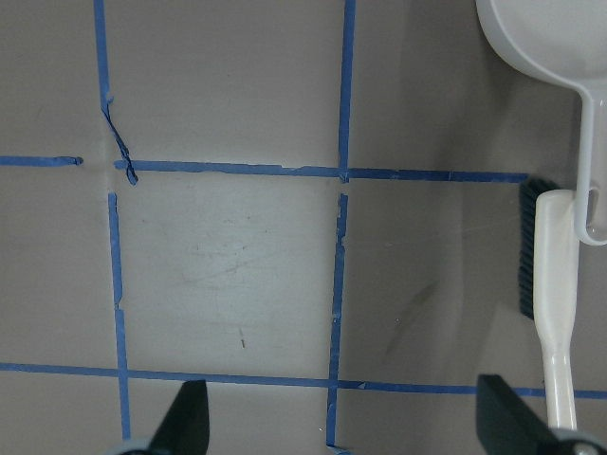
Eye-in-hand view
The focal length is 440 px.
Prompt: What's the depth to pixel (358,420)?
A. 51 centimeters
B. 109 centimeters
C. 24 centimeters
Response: A

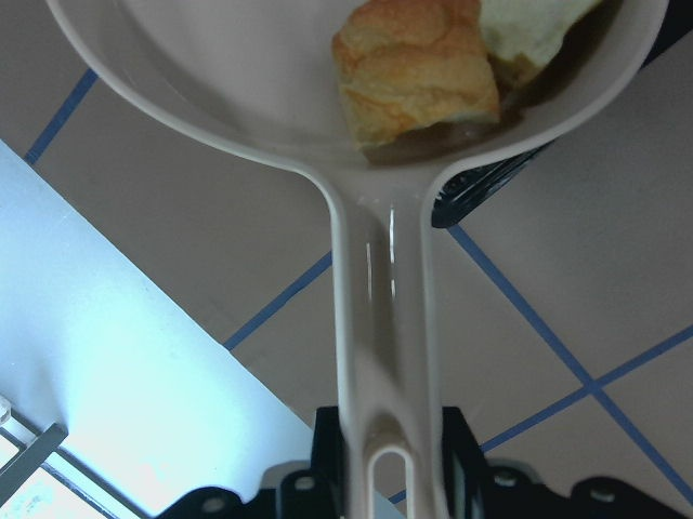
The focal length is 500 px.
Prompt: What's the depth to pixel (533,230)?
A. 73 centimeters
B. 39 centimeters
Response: B

